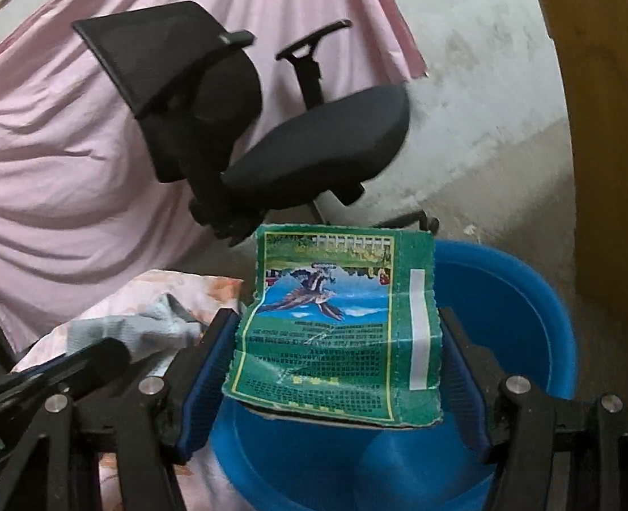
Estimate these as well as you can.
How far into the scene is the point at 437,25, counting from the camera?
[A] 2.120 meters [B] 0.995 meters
[B]
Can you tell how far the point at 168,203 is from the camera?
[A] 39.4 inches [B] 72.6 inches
[A]
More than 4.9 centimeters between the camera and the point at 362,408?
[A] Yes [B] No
[A]
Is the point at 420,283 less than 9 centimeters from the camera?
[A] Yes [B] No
[B]
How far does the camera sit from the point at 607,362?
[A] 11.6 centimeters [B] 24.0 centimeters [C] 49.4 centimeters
[C]
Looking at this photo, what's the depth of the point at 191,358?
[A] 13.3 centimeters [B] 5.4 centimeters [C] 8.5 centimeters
[C]
